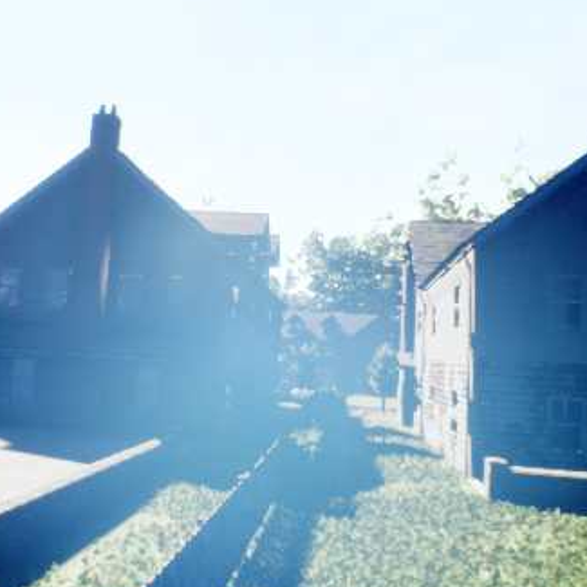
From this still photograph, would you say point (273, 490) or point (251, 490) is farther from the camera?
point (273, 490)

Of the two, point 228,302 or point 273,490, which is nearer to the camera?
point 273,490

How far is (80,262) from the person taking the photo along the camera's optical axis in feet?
70.9

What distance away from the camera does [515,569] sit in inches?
371

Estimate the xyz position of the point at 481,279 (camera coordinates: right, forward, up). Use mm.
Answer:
(5542, 17448, 423)

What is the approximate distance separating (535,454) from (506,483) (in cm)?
297

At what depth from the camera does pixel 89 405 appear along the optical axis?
20.9m

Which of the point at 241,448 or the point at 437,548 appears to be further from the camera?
the point at 241,448

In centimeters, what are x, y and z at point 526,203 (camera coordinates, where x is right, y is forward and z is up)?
(673, 1709, 262)

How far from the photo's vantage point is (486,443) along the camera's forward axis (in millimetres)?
16871

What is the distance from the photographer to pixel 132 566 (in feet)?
27.5

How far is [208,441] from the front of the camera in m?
20.9

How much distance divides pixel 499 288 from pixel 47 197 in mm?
17171

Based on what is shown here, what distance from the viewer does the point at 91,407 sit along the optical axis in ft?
68.5

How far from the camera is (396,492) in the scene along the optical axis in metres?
14.9

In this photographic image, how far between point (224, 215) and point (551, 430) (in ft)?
60.8

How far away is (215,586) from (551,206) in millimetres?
14865

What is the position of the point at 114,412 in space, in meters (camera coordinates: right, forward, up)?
(-6.74, 21.41, -4.48)

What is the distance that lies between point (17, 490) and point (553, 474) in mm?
12256

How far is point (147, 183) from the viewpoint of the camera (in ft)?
72.1

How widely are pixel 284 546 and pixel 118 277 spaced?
14.9 m

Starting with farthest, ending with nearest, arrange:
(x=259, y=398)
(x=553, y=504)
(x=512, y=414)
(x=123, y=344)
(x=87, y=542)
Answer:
(x=259, y=398), (x=123, y=344), (x=512, y=414), (x=553, y=504), (x=87, y=542)

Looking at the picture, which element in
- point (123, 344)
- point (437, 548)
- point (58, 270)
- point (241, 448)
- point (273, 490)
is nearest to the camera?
point (437, 548)
